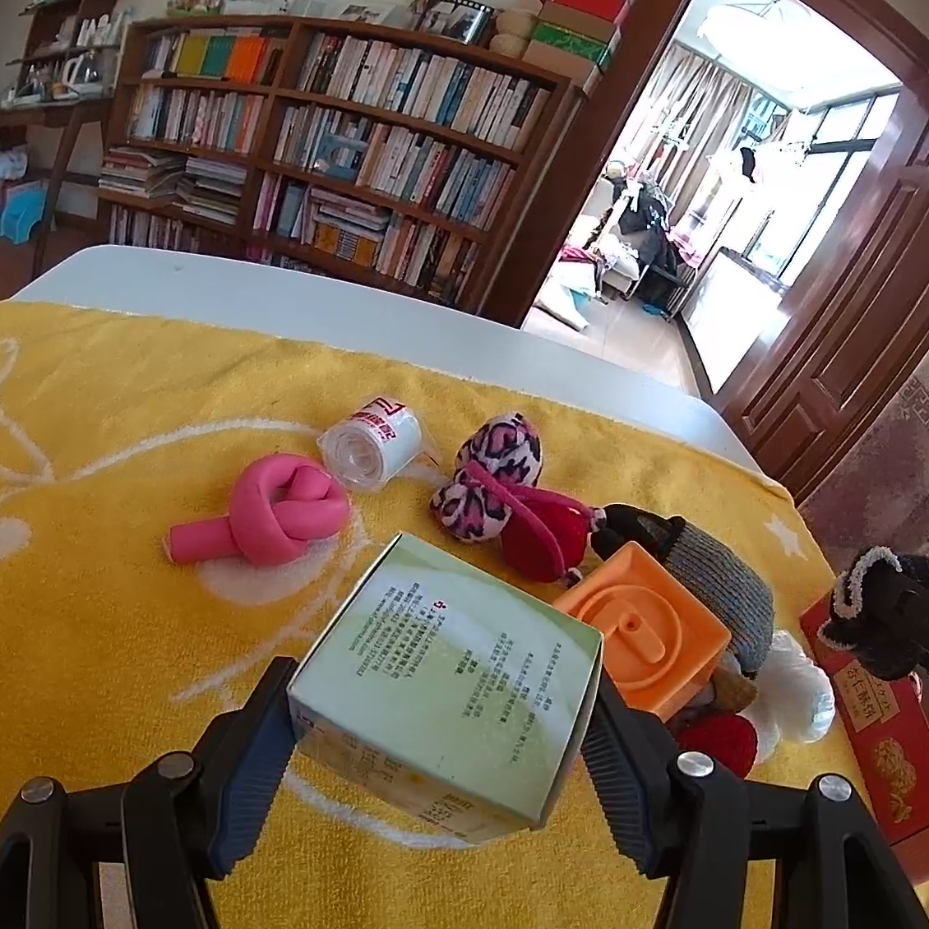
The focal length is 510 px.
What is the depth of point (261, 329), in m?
0.338
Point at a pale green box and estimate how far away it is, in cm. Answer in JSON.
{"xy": [446, 686], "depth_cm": 8.8}
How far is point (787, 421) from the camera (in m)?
1.071
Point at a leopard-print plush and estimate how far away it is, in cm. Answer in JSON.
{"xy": [495, 481], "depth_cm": 22.2}
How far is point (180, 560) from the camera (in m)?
0.179
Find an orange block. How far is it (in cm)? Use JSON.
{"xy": [647, 641], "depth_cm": 15.6}
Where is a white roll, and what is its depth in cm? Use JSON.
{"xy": [369, 444], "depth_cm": 22.6}
